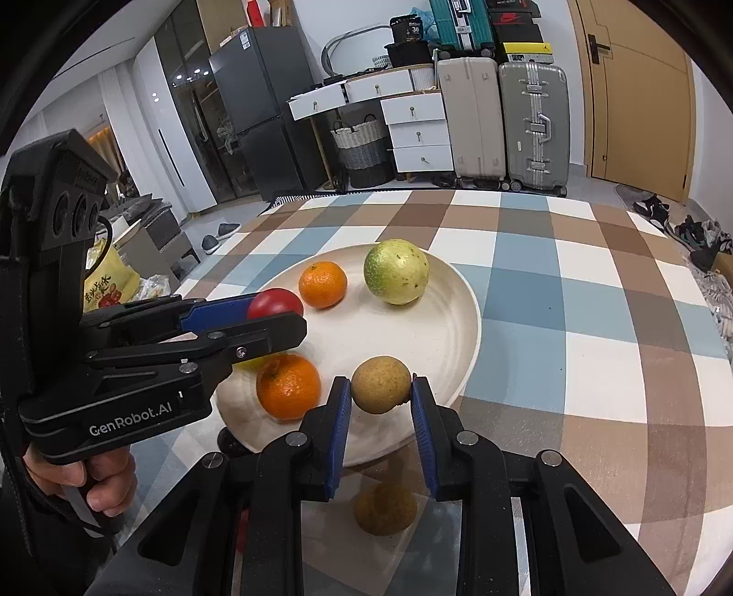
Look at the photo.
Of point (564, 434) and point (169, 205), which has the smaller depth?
Point (564, 434)
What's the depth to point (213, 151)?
Roughly 2.22m
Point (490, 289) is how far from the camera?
Roughly 0.24m
